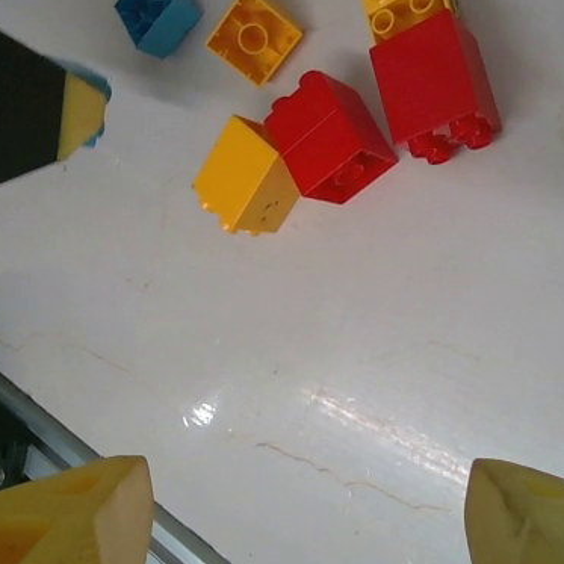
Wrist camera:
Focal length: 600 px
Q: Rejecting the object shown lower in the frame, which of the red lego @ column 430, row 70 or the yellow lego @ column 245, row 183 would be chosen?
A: the red lego
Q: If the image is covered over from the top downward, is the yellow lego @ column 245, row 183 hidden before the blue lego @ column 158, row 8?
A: no
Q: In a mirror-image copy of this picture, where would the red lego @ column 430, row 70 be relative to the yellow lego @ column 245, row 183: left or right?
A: left
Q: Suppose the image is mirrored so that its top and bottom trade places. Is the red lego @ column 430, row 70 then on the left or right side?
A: right
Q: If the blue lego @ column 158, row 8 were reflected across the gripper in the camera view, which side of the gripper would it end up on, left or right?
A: right
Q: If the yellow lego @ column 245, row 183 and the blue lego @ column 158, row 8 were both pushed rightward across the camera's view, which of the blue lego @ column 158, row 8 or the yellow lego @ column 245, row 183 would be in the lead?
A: the yellow lego
